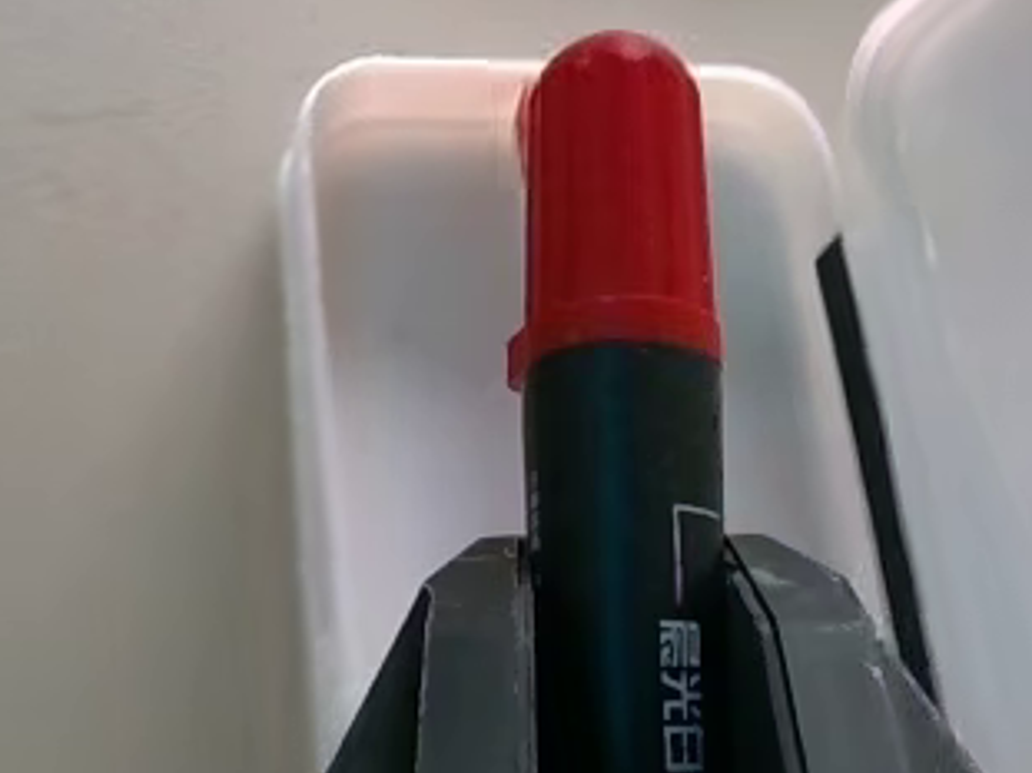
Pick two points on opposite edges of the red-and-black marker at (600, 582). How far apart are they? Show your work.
True size ≈ 1.6 cm
Edge pixels: (533, 584), (722, 580)
Apparent size = √((722 − 533)² + (584 − 580)²) = 189 px
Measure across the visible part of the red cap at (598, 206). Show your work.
True size ≈ 1.7 cm
Edge pixels: (528, 213), (703, 198)
Apparent size = √((703 − 528)² + (213 − 198)²) = 176 px
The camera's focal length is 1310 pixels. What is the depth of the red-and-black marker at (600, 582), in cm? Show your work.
Distance = focal length × true size ÷ apparent size = 1310 × 1.6 ÷ 189 = 11.1 cm
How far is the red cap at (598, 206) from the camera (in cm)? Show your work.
Distance = focal length × true size ÷ apparent size = 1310 × 1.7 ÷ 176 = 12.7 cm
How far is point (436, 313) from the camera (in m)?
0.199
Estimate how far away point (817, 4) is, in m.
0.235
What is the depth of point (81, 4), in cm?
20.3
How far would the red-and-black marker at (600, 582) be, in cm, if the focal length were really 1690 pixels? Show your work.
Distance = focal length × true size ÷ apparent size = 1690 × 1.6 ÷ 189 = 14.3 cm
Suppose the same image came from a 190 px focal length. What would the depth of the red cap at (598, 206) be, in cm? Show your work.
Distance = focal length × true size ÷ apparent size = 190 × 1.7 ÷ 176 = 1.8 cm
